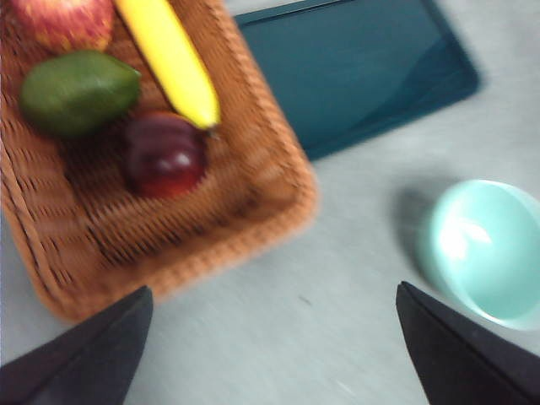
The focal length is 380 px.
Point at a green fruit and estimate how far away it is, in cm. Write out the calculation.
Location: (78, 90)
Endpoints: (24, 114), (134, 70)
Apparent size = sqrt((134 - 24)**2 + (114 - 70)**2) = 118 px
Real size ~ 8.3 cm
Depth = focal length * real size / apparent size = 380 * 8.3 / 118 = 26.7 cm
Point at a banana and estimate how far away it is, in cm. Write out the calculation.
Location: (170, 58)
Endpoints: (152, 70), (194, 46)
Apparent size = sqrt((194 - 152)**2 + (70 - 46)**2) = 48 px
Real size ~ 4.0 cm
Depth = focal length * real size / apparent size = 380 * 4.0 / 48 = 31.7 cm
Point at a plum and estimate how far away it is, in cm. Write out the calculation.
Location: (164, 155)
Endpoints: (164, 112), (164, 196)
Apparent size = 196 - 112 = 84 px
Real size ~ 6.0 cm
Depth = focal length * real size / apparent size = 380 * 6.0 / 84 = 27.1 cm
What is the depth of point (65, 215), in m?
0.275
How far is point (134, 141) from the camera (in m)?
0.262
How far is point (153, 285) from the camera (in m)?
0.247
